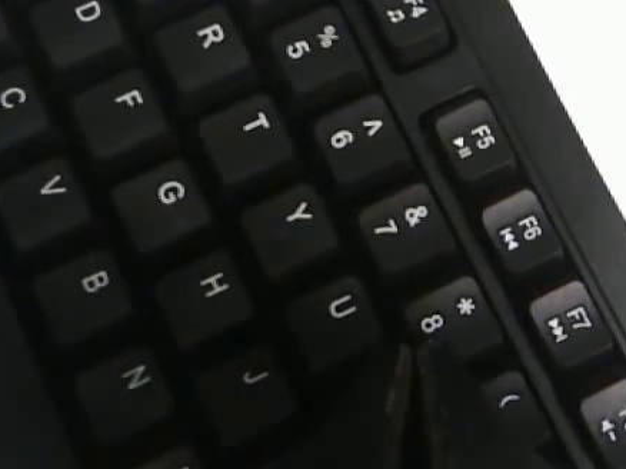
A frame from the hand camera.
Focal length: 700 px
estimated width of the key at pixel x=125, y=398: 1.4 cm
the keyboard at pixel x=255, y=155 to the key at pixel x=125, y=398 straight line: 4.8 cm
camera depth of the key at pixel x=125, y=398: 12.3 cm
